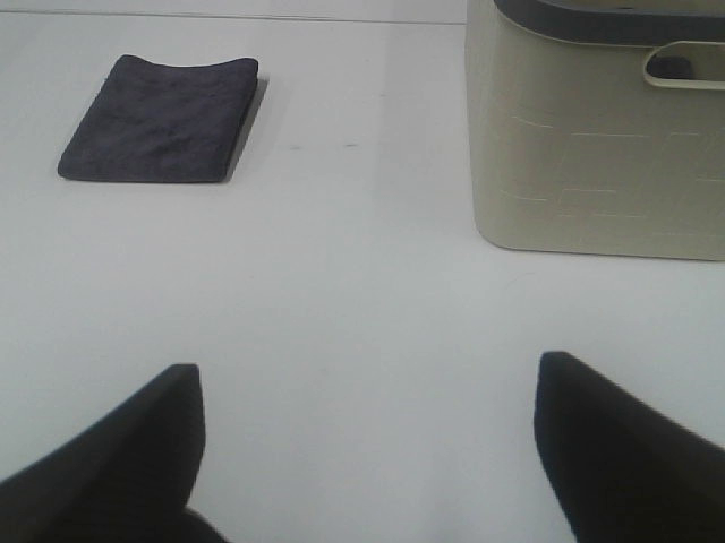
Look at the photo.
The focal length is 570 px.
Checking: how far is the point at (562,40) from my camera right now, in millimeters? It's 310 millimeters away.
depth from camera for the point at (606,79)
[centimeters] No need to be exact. I'd say 33 centimeters.
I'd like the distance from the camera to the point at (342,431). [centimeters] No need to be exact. It's 37 centimeters away.
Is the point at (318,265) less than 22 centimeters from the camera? no
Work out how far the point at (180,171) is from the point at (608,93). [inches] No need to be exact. Estimated: 14 inches.
